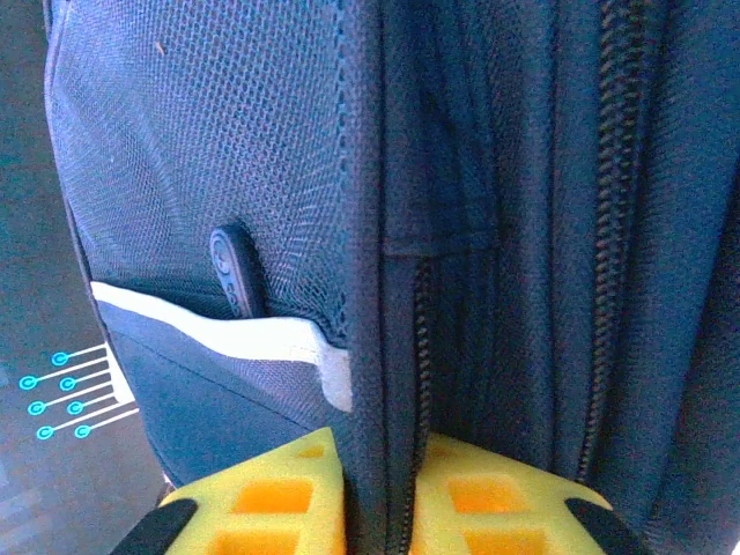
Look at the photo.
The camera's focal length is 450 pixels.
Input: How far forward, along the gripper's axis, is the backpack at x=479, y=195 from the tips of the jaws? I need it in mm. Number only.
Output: 6
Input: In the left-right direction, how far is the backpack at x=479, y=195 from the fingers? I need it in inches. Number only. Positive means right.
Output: +0.7
